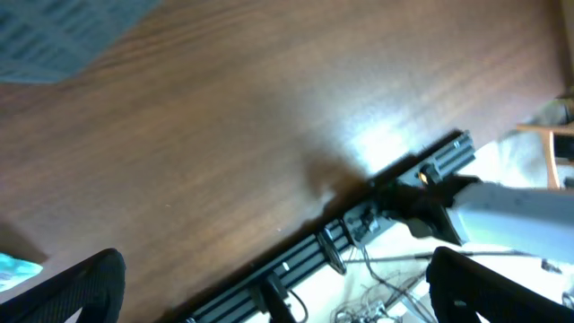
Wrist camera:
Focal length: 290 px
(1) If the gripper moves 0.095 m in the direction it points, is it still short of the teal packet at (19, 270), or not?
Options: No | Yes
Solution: Yes
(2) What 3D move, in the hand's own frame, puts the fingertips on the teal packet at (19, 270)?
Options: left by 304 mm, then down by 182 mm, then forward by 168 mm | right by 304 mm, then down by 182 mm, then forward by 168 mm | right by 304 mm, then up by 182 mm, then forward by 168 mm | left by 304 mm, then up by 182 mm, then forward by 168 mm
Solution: left by 304 mm, then down by 182 mm, then forward by 168 mm
